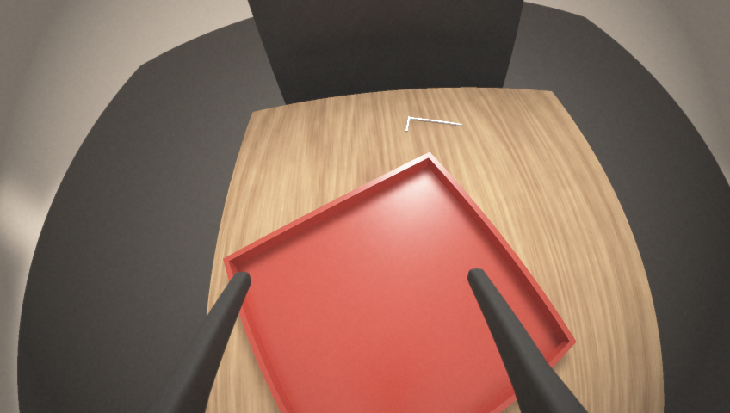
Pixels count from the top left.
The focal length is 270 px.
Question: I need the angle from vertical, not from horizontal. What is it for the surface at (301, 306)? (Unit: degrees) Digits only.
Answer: 90

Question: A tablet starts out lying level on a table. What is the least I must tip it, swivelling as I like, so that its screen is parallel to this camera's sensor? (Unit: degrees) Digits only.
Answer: 31

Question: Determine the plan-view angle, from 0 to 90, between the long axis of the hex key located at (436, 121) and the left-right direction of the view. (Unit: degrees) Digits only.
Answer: 13

